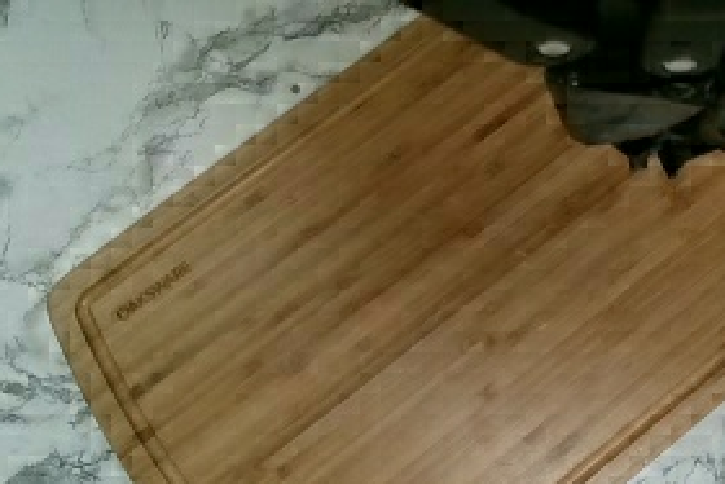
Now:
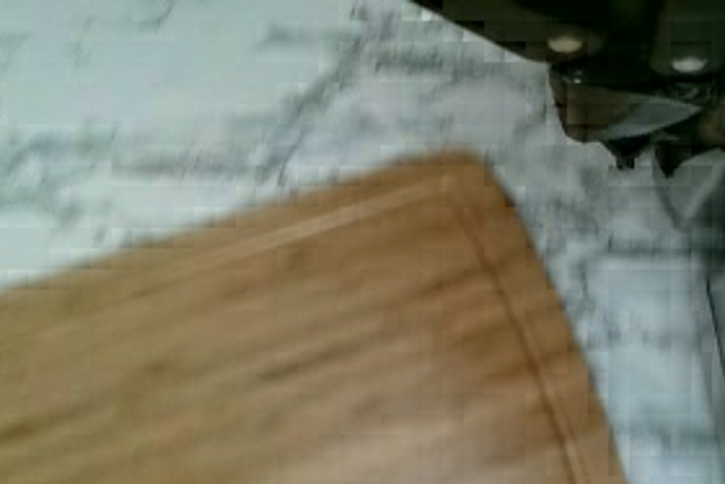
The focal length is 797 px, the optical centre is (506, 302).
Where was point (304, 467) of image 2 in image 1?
[534, 192]
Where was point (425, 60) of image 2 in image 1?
out of view
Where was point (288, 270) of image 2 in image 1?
[461, 56]
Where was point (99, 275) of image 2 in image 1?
[316, 108]
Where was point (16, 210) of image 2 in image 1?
[221, 90]
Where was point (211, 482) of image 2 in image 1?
[469, 226]
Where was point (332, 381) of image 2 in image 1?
[529, 125]
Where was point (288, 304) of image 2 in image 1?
[471, 80]
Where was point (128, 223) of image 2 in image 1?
[314, 71]
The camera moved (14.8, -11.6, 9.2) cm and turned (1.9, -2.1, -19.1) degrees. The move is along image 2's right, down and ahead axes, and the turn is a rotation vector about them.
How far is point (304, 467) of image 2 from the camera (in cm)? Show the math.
In image 1: (534, 192)
Lens distortion: small
Corrected for the turn = (534, 192) rotated by (-1.9, 2.1, 19.1) degrees = (593, 238)
Parallax in x = 593 - 304 = 289 px
Pixels from centre = 593 - 506 = 87 px
Depth = (focal length × move right - pixels from centre × move ahead) / parallax = (797 × 14.8 - 87 × 9.2) / 289 = (11795.6 - 800.4) / 289 = 10995.2 / 289 = 38.0 cm
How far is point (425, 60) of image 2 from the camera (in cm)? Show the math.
In image 1: out of view, so can't triangulate
Depth ≈ 44.5 cm
